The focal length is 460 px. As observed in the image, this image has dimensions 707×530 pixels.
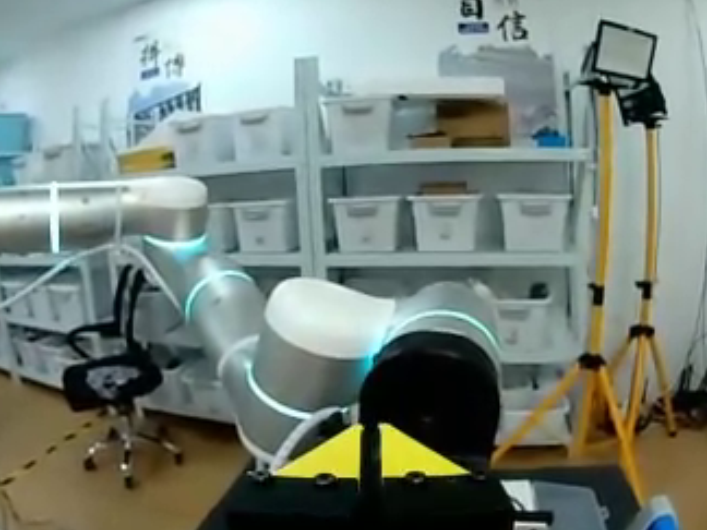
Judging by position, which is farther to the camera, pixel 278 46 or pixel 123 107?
pixel 123 107

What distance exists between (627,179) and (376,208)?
4.212 feet

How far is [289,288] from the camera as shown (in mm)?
389

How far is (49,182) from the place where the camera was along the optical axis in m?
2.263

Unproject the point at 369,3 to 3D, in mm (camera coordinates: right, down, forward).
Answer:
(75, -1401, 2185)

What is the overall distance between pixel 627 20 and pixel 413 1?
1155mm

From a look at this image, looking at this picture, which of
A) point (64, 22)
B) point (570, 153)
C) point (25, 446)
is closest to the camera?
point (570, 153)

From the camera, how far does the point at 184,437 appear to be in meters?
2.203

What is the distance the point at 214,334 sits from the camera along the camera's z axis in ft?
1.591

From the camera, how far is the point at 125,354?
1.762 metres

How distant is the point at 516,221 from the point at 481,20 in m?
1.136

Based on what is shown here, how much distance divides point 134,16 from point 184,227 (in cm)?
281.5

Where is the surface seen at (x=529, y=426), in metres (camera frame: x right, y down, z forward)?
(0.713, 0.664, 1.708)

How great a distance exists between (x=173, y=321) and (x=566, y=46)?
2.470 metres

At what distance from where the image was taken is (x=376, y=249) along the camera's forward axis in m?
1.906

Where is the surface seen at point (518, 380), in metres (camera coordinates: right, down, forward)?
(0.782, 0.554, 2.052)

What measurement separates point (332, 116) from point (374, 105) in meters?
0.175

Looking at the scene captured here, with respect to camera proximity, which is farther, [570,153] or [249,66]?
[249,66]

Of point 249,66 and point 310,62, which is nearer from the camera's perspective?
point 310,62

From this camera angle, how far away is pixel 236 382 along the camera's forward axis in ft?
1.376

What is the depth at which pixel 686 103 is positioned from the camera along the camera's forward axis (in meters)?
1.838

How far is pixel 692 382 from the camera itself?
204.3cm

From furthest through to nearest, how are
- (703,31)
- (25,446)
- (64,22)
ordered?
(64,22)
(25,446)
(703,31)
